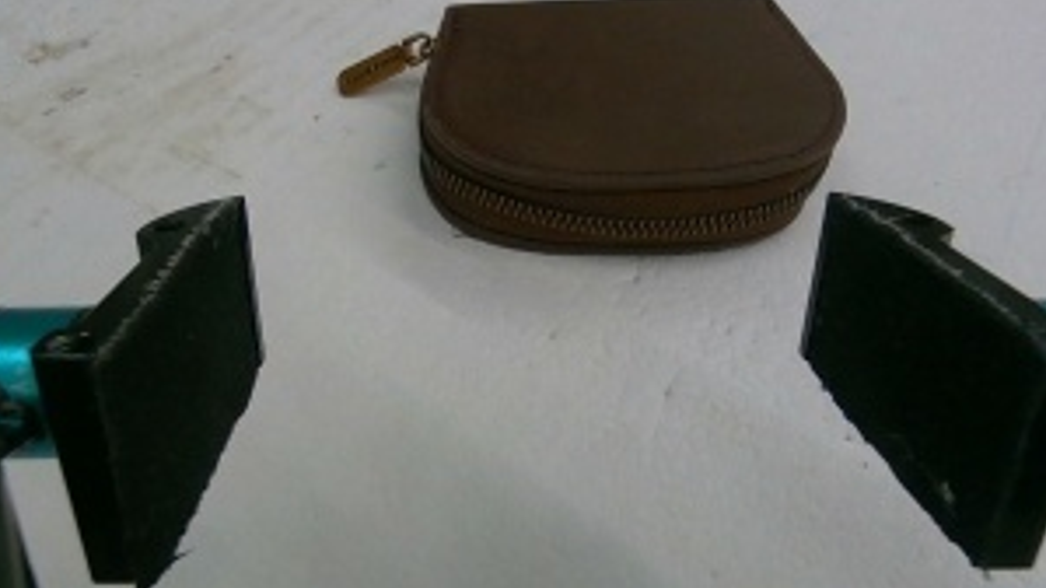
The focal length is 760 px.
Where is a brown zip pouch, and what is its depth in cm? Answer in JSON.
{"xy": [631, 120], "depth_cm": 18.5}
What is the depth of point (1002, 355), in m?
0.074
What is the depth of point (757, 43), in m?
0.206
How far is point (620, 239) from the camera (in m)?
0.182
